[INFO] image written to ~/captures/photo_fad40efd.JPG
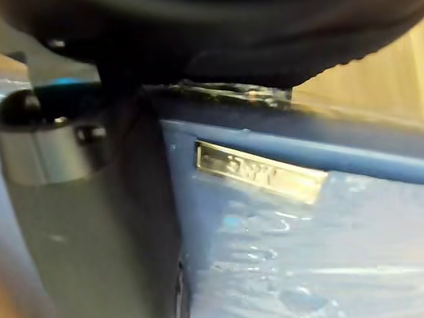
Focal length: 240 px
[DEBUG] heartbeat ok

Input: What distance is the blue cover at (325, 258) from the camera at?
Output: 0.084m
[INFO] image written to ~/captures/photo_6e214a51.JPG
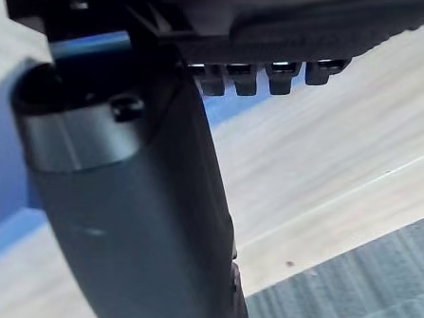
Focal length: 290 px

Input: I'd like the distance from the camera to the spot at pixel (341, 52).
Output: 0.068m
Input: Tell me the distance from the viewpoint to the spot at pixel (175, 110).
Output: 0.055m
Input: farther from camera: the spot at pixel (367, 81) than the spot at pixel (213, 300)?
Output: yes
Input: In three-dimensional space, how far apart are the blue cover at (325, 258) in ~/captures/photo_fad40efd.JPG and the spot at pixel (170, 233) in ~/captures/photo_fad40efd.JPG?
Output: 0.054m
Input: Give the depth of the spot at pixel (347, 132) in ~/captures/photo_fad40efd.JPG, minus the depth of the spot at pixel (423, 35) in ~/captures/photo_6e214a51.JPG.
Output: -0.095m
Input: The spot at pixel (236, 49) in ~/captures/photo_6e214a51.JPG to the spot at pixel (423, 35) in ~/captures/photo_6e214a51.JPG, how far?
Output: 0.170m
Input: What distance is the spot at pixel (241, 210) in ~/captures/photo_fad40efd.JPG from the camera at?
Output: 0.080m
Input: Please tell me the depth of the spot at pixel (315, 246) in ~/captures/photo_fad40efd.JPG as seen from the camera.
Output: 0.081m
